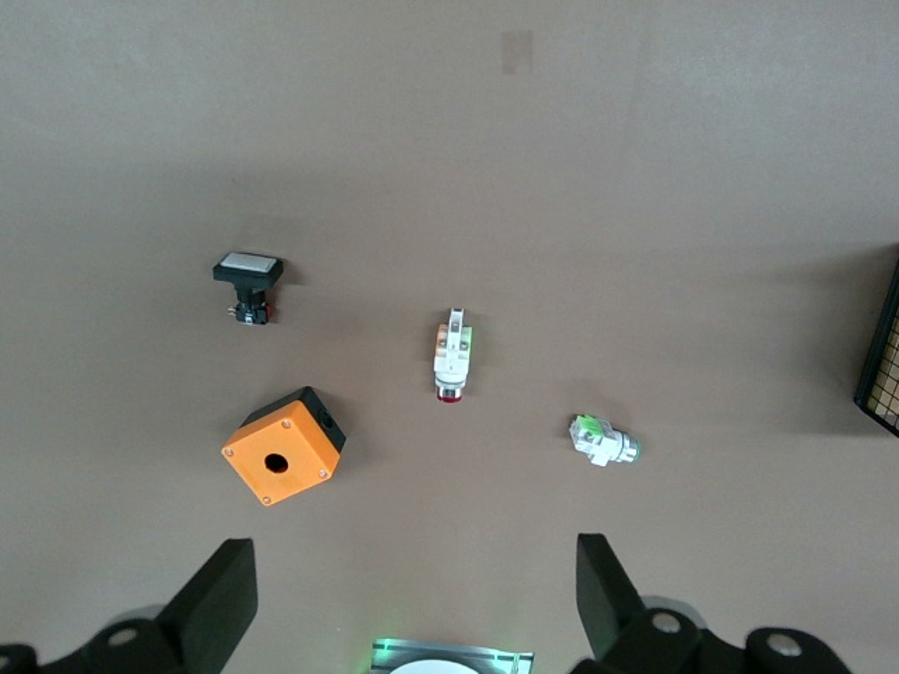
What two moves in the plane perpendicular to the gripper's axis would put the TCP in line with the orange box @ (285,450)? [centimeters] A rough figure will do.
Go 14 cm left and 6 cm down.
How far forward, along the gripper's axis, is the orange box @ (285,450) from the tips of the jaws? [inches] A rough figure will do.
Roughly 12 in ahead of the tips.
